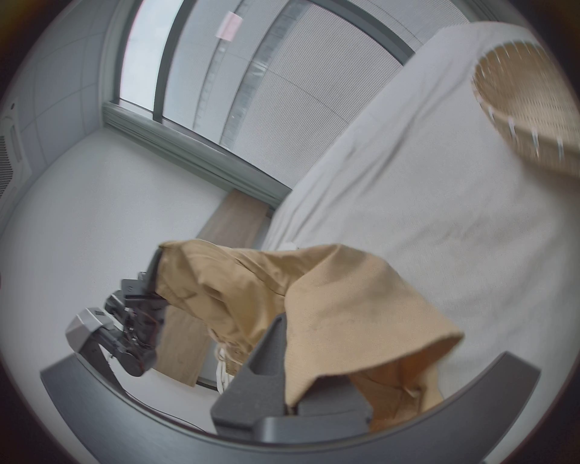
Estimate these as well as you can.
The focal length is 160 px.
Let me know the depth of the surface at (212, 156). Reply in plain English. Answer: About 116.8cm from the camera.
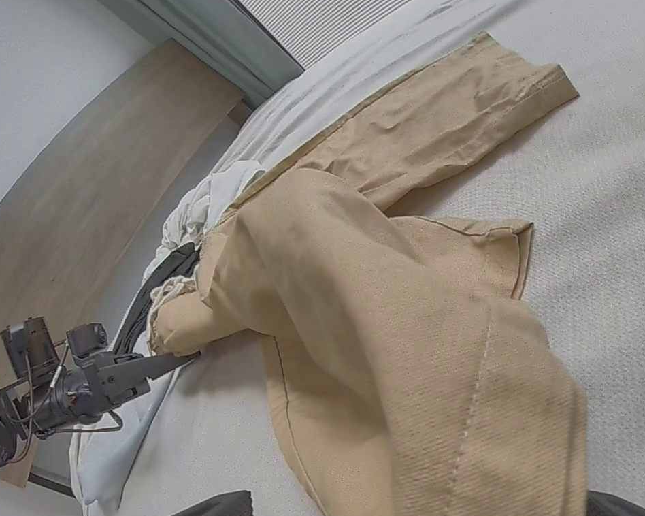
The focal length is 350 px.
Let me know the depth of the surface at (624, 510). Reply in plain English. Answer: About 4.7cm from the camera.
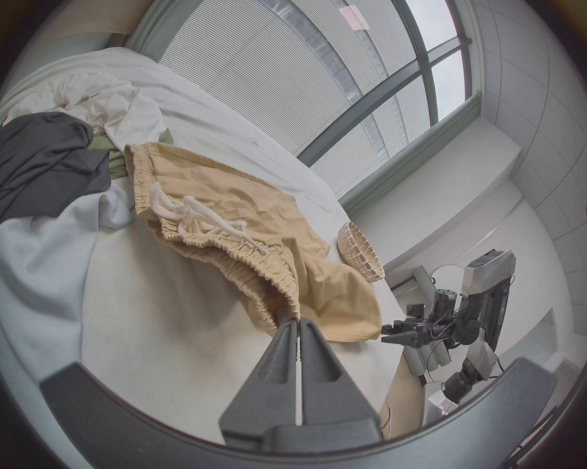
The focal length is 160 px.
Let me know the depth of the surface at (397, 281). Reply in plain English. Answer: About 217.1cm from the camera.
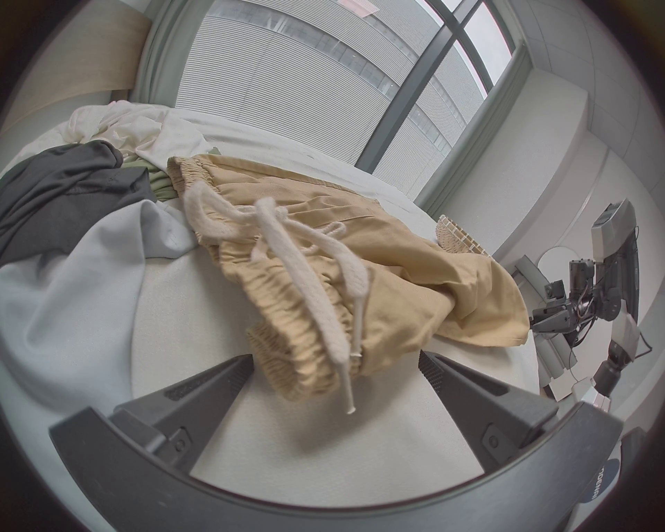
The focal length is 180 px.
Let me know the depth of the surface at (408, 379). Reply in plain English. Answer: About 12.0cm from the camera.
